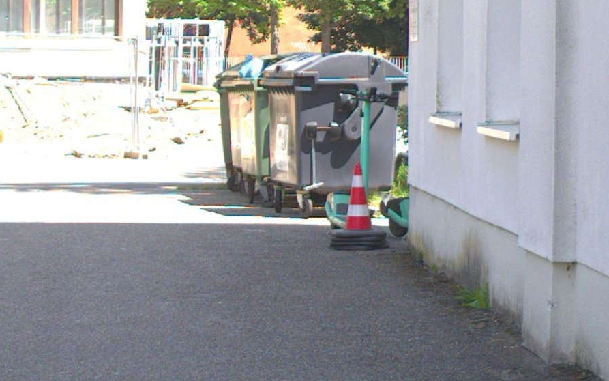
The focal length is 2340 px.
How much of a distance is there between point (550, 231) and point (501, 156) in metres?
2.17

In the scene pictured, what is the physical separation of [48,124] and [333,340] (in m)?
34.2

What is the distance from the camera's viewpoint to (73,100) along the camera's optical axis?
47.2m

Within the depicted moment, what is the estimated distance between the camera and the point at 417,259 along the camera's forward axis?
1626 centimetres

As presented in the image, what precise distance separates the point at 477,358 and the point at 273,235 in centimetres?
703

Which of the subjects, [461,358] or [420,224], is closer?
[461,358]

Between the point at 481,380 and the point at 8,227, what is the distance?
8.96m

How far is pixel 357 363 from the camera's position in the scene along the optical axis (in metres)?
11.1

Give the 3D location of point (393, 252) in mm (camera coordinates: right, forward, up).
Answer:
(634, 16658, -437)

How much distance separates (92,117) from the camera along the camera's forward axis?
4690 centimetres

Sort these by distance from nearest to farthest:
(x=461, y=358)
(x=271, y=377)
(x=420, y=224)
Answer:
(x=271, y=377)
(x=461, y=358)
(x=420, y=224)

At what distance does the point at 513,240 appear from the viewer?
1308 cm

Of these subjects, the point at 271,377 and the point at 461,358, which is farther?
the point at 461,358

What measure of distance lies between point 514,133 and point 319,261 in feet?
11.3

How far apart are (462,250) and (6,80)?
3267cm

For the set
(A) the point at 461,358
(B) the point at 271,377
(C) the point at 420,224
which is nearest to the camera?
(B) the point at 271,377

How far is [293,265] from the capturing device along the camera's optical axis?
52.3ft

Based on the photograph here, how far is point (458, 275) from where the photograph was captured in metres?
15.1

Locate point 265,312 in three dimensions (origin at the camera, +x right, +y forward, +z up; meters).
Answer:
(-0.22, 13.17, -0.68)

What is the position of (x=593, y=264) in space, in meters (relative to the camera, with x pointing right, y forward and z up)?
(1.31, 10.61, -0.33)

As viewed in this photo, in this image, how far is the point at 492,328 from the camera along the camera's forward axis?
12420 millimetres

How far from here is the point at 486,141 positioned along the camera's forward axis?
45.5ft
